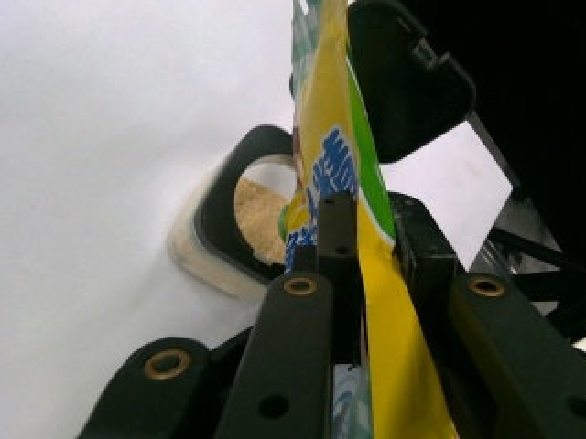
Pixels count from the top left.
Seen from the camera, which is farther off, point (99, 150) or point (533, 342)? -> point (99, 150)
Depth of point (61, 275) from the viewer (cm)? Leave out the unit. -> 22.3
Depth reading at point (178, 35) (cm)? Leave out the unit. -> 28.5
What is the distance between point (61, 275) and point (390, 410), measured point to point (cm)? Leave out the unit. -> 21.1
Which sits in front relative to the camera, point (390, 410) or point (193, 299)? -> point (390, 410)
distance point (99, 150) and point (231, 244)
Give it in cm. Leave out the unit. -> 11.8
